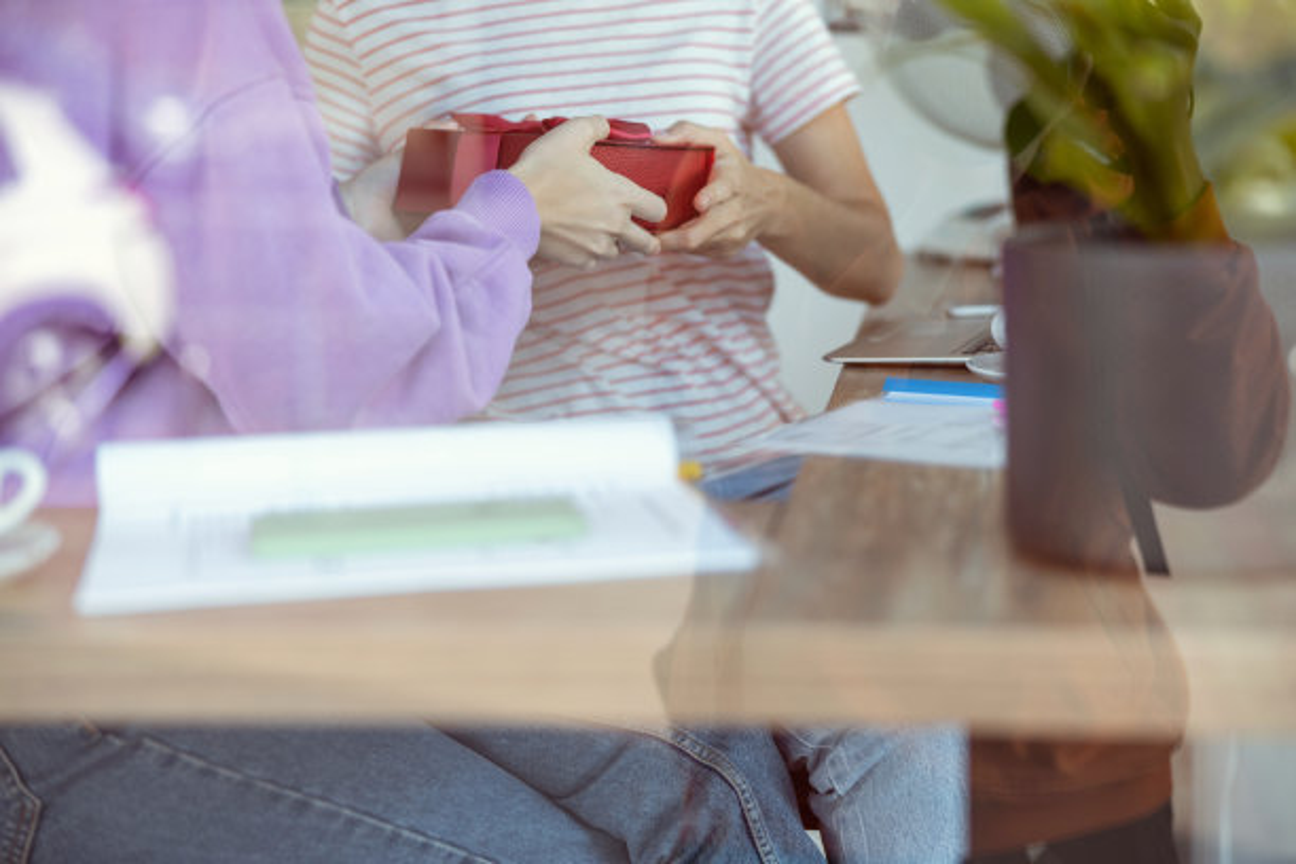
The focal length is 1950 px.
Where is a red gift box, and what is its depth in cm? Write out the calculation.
Position in the image: (505, 145)
Endpoints: (403, 157), (708, 170)
Span in pixels = √((708 − 403)² + (170 − 157)²) = 305 px
Real span ≈ 21.7 cm
Depth = focal length × real span / span in pixels = 1950 × 21.7 / 305 = 138.7 cm
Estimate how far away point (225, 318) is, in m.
1.249
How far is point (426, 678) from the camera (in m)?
1.076
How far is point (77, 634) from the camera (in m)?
1.080
